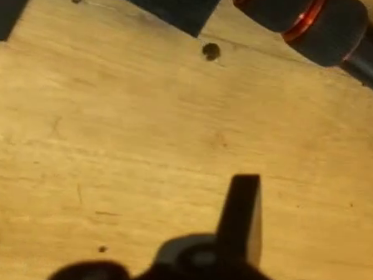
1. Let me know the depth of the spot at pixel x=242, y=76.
33.0cm.
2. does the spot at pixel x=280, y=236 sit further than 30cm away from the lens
Yes.
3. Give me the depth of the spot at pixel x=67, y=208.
36.1cm.
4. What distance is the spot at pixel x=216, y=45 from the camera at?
32.2cm.
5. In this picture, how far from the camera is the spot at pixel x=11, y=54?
32.0cm.
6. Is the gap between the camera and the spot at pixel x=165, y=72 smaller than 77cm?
Yes.
